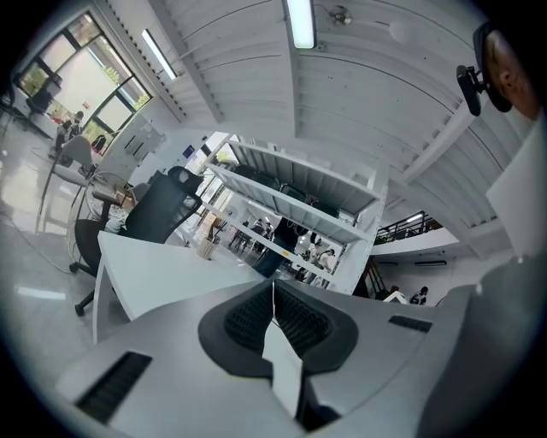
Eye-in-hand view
> Which lies at the greater depth: the point at (360,132) or the point at (235,109)?
point at (235,109)
> Which lies at the greater depth: the point at (367,188) or the point at (178,286)?
point at (367,188)
> Which lies at the greater depth: the point at (196,256) or the point at (277,251)?
point at (277,251)
